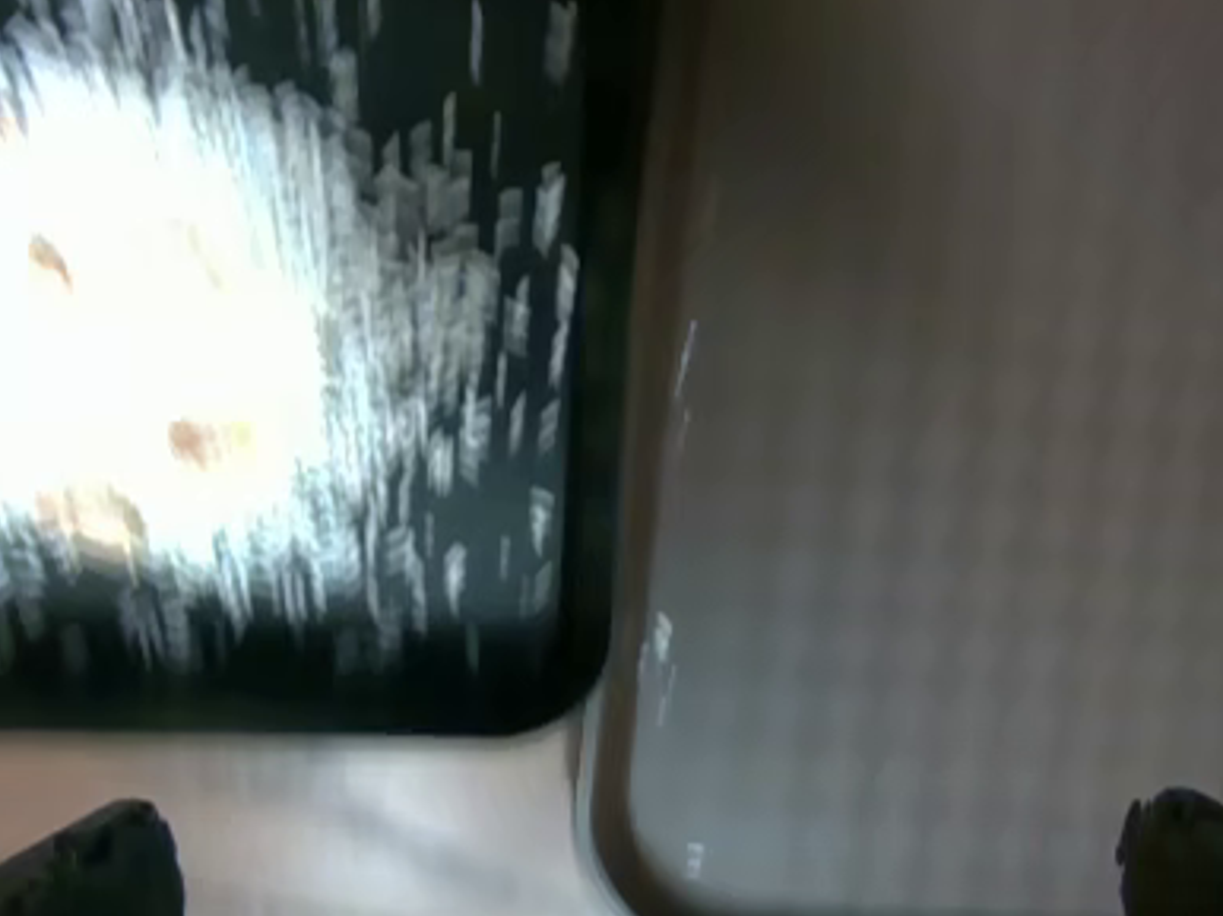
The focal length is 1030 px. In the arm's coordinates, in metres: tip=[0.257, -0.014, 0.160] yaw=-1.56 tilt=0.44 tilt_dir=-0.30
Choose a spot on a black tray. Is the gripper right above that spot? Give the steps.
Black tray: pixel (483, 660)
Spot straight below the gripper: (547, 594)
Error right in the picture ~ -0.015 m
Error up in the picture ~ -0.017 m
Picture right, in the arm's axes = (cos(yaw), sin(yaw)) = (cos(-1.56), sin(-1.56)) = (0.011, -1.000)
Picture up, in the arm's axes = (-sin(yaw), cos(yaw)) = (1.000, 0.011)
Move = error right * picture right + error up * picture up = -0.015 * (0.011, -1.000) + (-0.017) * (1.000, 0.011) = (-0.017, 0.015) m
New position = tip + move = (0.257, -0.014) + (-0.017, 0.015) = (0.240, 0.001) m
Distance to move = sqrt((-0.017)**2 + 0.015**2) = 0.023 m
Lined up (within 0.02 m)? 0.023 >= 0.02, so no
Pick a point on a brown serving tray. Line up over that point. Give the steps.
Brown serving tray: pixel (1113, 391)
Spot straight below the gripper: (547, 594)
Error right in the picture ~ 0.151 m
Error up in the picture ~ 0.053 m
Picture right, in the arm's axes = (cos(yaw), sin(yaw)) = (cos(-1.56), sin(-1.56)) = (0.011, -1.000)
Picture up, in the arm's axes = (-sin(yaw), cos(yaw)) = (1.000, 0.011)
Move = error right * picture right + error up * picture up = 0.151 * (0.011, -1.000) + 0.053 * (1.000, 0.011) = (0.055, -0.150) m
New position = tip + move = (0.257, -0.014) + (0.055, -0.150) = (0.312, -0.164) m
Distance to move = sqrt(0.055**2 + (-0.150)**2) = 0.160 m
Lined up to begin with (within 0.02 m)? 0.160 >= 0.02, so no
